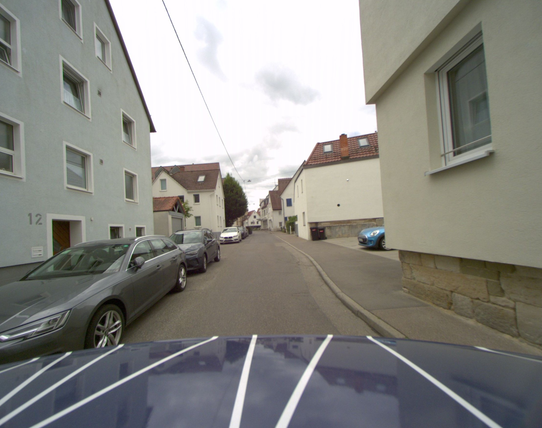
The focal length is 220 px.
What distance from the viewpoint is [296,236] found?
25796mm

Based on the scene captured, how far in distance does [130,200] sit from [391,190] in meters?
12.2

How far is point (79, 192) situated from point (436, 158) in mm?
9831

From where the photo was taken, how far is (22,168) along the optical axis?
212 inches

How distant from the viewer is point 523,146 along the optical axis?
90.5 inches

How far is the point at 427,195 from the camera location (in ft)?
11.3

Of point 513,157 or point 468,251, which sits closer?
point 513,157

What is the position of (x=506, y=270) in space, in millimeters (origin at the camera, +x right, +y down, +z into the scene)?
(2377, 581, 2424)

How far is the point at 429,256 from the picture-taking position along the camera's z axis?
3.42 meters

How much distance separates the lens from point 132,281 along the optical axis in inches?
129

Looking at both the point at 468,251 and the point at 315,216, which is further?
the point at 315,216

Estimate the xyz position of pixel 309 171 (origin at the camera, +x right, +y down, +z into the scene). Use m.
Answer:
(2.84, -3.23, 17.52)

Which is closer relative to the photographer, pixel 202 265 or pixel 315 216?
pixel 202 265

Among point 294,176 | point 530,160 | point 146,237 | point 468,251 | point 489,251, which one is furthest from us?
point 294,176

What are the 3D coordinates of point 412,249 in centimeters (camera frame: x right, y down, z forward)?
(228, 58, 379)

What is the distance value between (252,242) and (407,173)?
671 inches

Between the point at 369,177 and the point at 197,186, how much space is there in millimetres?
17830

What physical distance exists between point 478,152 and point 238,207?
34.6m

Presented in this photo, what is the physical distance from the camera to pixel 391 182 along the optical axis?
428cm

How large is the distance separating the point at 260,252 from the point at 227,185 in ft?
85.9

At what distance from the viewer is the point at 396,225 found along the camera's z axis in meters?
4.16

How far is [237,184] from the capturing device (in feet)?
126

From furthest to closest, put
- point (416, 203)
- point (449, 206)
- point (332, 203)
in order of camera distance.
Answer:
point (332, 203) > point (416, 203) > point (449, 206)
